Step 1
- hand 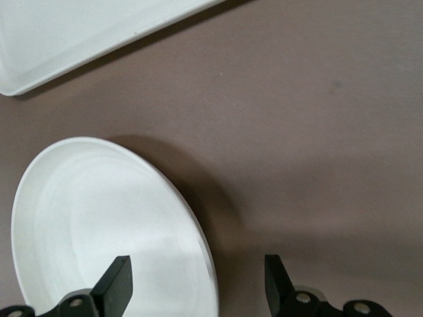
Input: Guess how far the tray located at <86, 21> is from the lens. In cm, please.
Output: 20.9
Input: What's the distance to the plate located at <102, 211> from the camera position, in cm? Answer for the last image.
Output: 21.9
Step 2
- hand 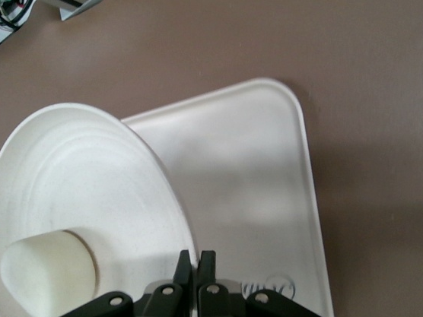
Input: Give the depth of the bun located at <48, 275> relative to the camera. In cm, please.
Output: 17.8
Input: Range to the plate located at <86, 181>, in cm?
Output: 20.3
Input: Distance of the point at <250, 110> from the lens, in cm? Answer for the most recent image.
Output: 24.1
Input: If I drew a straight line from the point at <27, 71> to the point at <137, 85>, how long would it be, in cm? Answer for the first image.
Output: 11.5
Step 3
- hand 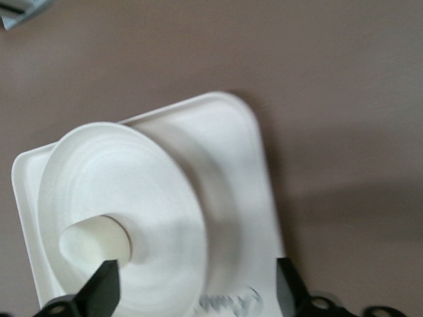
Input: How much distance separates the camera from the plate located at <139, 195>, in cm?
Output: 27.4
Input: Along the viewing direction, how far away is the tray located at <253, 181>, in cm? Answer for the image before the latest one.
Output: 24.3
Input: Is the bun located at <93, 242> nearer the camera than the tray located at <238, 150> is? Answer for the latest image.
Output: No.
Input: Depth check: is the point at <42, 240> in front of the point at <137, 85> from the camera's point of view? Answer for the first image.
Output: No.
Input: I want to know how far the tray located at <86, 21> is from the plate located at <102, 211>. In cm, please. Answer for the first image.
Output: 13.7
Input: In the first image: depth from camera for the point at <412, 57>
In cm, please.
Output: 13.0
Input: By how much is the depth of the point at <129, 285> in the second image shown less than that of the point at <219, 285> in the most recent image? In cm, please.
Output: 5.3
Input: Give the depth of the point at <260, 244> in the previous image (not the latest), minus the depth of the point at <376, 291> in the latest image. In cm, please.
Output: 4.9
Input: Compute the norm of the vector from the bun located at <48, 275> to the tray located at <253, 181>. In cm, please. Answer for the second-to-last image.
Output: 15.7
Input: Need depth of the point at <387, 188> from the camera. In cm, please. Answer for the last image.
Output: 18.4
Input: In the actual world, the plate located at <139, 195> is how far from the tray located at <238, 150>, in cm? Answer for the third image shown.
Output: 10.8
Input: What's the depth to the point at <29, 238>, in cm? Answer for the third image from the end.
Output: 24.9
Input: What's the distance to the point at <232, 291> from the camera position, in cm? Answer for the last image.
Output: 24.0
